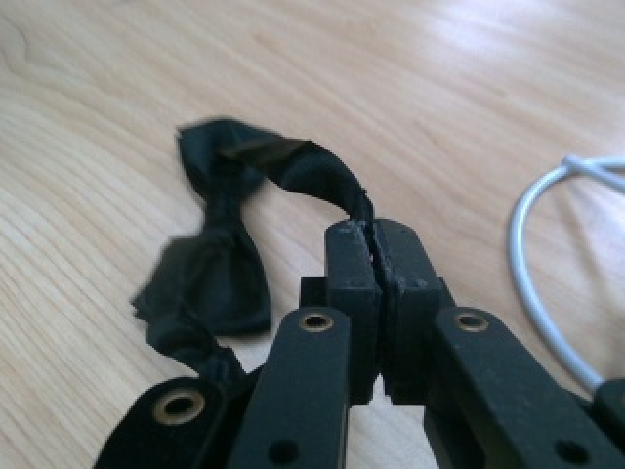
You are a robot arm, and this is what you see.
Depth ordering question: point x=409, y=317 in front of point x=495, y=116 relative to the camera? Answer in JSON.
Answer: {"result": true}
What's the distance between point x=211, y=147 and point x=409, y=317? In centimetres, please. Answer in JSON.
Answer: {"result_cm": 14.4}
how much further is point x=258, y=104 than point x=211, y=147 from the cam
In centimetres, please. Answer in JSON.
Answer: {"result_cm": 2.9}
Camera distance of point x=411, y=266? In centimetres, please. Answer in JSON.
Answer: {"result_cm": 8.3}
Depth check: is point x=51, y=167 in front of point x=409, y=383 from the camera's point of view? Answer in JSON.
Answer: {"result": false}
